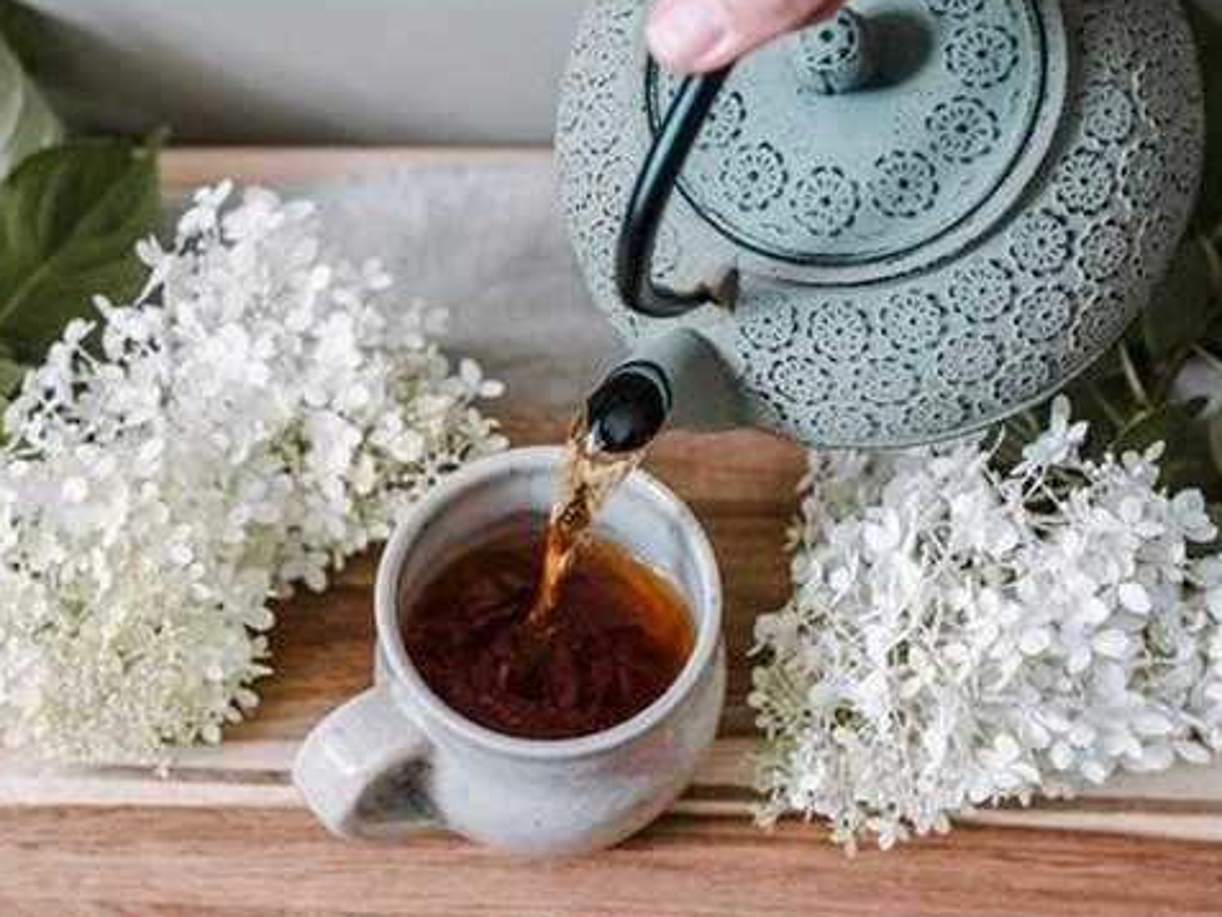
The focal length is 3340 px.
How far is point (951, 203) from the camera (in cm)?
76.4
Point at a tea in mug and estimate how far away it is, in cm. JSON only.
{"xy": [552, 649], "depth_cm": 83.4}
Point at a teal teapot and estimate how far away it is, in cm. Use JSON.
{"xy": [890, 180], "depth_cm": 76.2}
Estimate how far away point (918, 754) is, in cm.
83.4
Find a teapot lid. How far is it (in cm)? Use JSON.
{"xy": [890, 111], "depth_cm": 76.3}
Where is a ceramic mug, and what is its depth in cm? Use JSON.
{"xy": [505, 772], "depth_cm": 79.7}
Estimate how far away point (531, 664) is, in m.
0.831
